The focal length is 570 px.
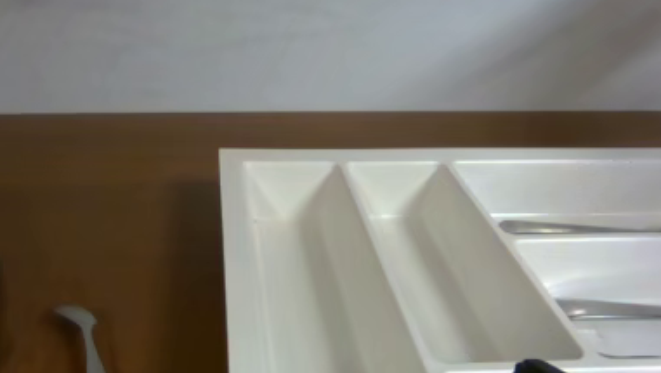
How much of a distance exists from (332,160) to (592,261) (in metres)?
0.186

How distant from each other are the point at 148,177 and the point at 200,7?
0.190 meters

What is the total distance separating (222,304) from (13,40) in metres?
0.375

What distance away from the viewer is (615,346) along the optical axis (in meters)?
0.363

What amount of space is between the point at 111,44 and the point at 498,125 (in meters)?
0.424

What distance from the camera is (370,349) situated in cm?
33.4

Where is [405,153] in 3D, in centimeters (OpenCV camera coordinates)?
(5.6, -2.6, 45.5)

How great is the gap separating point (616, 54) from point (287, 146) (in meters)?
0.395

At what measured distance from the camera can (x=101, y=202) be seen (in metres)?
0.436

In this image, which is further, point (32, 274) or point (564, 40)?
point (564, 40)

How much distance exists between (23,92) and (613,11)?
25.00 inches

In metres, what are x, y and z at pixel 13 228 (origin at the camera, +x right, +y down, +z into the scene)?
(-0.239, 0.031, 0.393)

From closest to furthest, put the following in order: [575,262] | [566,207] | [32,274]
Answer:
[32,274] < [575,262] < [566,207]

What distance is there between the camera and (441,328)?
1.189 feet

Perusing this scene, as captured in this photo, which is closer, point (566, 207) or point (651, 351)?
point (651, 351)

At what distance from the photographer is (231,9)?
561 mm

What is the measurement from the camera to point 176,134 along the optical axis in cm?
55.6

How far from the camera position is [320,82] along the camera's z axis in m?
0.621

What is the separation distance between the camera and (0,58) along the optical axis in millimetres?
531

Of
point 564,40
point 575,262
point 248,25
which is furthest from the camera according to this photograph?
point 564,40

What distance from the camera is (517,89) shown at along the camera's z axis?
2.222ft

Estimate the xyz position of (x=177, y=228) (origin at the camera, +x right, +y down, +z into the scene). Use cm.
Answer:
(-11.7, 3.2, 42.0)

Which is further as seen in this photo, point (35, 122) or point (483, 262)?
point (35, 122)
